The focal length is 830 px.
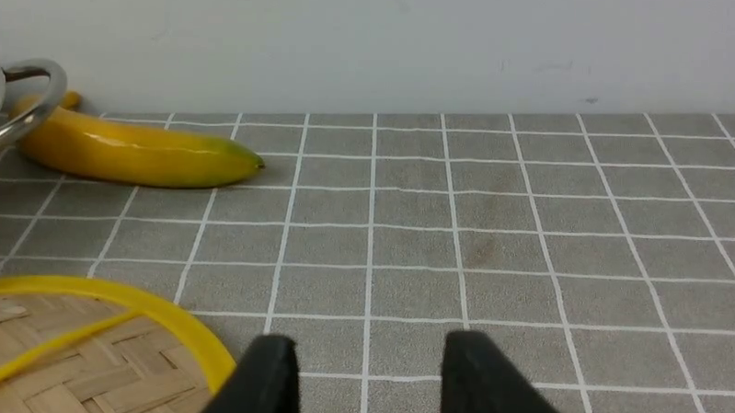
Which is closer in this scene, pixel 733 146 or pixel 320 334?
pixel 320 334

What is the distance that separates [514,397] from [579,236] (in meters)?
0.387

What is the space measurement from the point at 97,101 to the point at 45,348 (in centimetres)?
30.0

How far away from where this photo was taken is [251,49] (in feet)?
1.894

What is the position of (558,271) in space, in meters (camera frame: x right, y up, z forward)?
(0.100, -0.034, 0.442)

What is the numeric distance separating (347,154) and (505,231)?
12.4cm

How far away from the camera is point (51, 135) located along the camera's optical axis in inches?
19.56

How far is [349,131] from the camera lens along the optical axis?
571 mm

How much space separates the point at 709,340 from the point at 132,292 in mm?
271

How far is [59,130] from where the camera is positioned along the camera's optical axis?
49.5cm

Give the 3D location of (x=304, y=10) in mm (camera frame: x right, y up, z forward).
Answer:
(-43, 134, 563)

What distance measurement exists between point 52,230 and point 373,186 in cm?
18.7

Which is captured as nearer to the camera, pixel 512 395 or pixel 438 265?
pixel 512 395

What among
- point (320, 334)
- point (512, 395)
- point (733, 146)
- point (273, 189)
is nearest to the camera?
point (512, 395)

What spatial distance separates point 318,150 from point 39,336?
24.1 centimetres

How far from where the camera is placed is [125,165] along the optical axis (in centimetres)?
49.1

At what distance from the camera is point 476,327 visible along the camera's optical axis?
404 millimetres

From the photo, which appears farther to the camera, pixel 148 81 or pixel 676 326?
pixel 148 81

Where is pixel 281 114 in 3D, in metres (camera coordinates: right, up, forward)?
(-0.062, 0.066, 0.591)

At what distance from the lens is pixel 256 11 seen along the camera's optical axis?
0.563 meters

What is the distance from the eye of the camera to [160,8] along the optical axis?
56.0 centimetres

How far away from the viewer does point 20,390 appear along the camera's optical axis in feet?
1.040

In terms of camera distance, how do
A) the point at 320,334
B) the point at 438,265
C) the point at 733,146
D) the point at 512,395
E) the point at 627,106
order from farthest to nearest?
the point at 627,106 > the point at 733,146 > the point at 438,265 > the point at 320,334 > the point at 512,395
